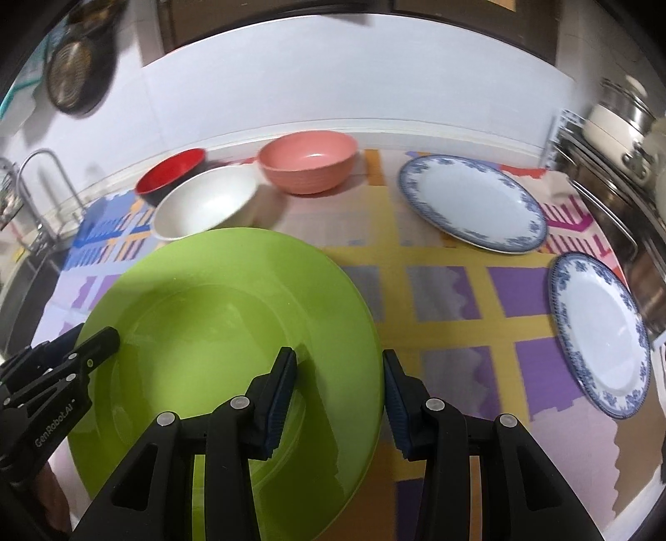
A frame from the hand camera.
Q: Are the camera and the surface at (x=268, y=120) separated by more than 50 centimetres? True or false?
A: False
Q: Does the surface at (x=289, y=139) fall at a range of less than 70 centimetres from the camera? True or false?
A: True
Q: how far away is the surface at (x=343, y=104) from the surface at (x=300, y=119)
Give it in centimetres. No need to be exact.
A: 7 centimetres
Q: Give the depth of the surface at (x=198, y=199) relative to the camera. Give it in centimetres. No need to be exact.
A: 27 centimetres
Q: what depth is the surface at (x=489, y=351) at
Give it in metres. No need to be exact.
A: 0.18 metres
